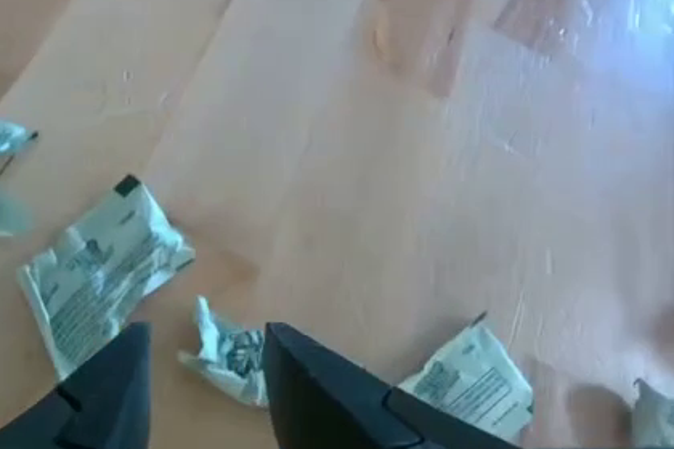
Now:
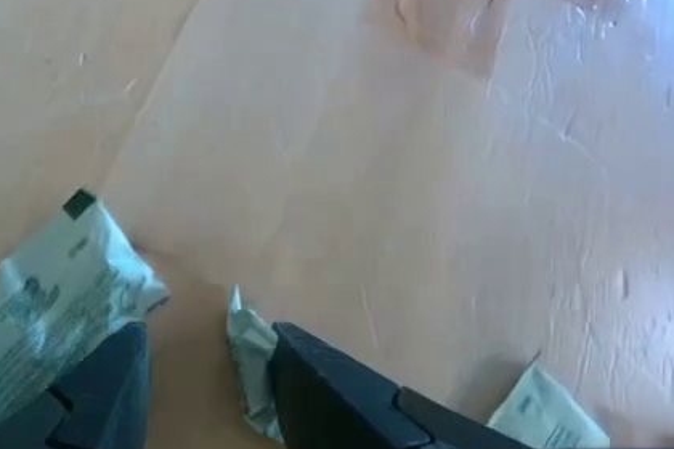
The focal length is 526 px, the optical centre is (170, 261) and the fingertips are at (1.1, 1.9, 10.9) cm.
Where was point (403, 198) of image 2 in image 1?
[378, 192]
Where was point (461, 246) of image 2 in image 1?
[423, 232]
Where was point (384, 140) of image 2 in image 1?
[363, 146]
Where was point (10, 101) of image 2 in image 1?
[71, 107]
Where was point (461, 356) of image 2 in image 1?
[421, 317]
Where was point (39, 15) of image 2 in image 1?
[92, 42]
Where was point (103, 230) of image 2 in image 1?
[146, 205]
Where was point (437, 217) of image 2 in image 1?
[404, 208]
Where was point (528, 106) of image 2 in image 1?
[479, 121]
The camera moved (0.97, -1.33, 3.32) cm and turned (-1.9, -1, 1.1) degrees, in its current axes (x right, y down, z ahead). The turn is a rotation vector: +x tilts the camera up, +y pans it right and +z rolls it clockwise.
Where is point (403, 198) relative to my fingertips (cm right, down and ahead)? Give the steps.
Match in image 1: (378, 192)
Lens distortion: small
Without the rotation = (378, 192) rotated by (1.9, 1, -1.1) degrees = (388, 169)
Disparity in y = 169 − 198 = -29 px
Pixels from centre = 169 − 261 = -92 px
Depth = (focal length × move down − pixels from centre × move ahead) / disparity = (526 × (-1.33) − (-92) × 3.32) / (-29) = (-699.58 − (-305.44)) / (-29) = -394.14 / (-29) = 13.6 cm
Right of the camera = (x − centre x) × depth / focal length = (403 − 170) × 13.6 / 526 = 6.0 cm
Down from the camera = (y − centre y) × depth / focal length = (198 − 261) × 13.6 / 526 = -1.6 cm
Offset = (right, down, depth) − fingertips = (6.0, -1.6, 13.6) − (1.1, 1.9, 10.9) = (4.9, -3.5, 2.7) cm
Between the fingers? no
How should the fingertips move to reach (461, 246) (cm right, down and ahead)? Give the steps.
Match in image 1: (423, 232)
Lens distortion: small
Without the rotation = (423, 232) rotated by (1.9, 1, -1.1) degrees = (434, 209)
Disparity in y = 209 − 246 = -37 px
Pixels from centre = 209 − 261 = -52 px
Depth = (focal length × move down − pixels from centre × move ahead) / disparity = (526 × (-1.33) − (-52) × 3.32) / (-37) = (-699.58 − (-172.64)) / (-37) = -526.94 / (-37) = 14.2 cm
Right of the camera = (x − centre x) × depth / focal length = (461 − 170) × 14.2 / 526 = 7.9 cm
Down from the camera = (y − centre y) × depth / focal length = (246 − 261) × 14.2 / 526 = -0.4 cm
Offset = (right, down, depth) − fingertips = (7.9, -0.4, 14.2) − (1.1, 1.9, 10.9) = (6.8, -2.3, 3.3) cm
Between the fingers? no
